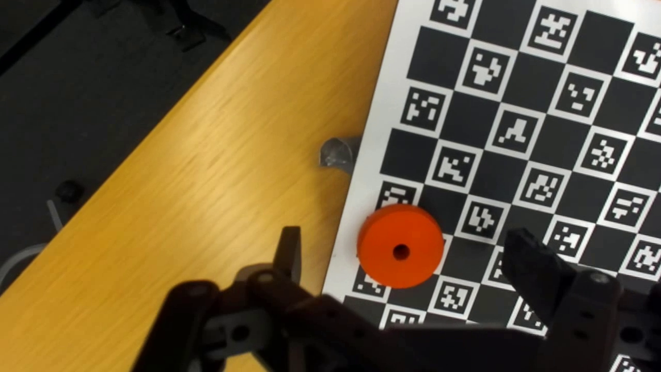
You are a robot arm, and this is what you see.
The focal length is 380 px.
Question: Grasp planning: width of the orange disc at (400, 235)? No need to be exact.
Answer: 4 centimeters wide.

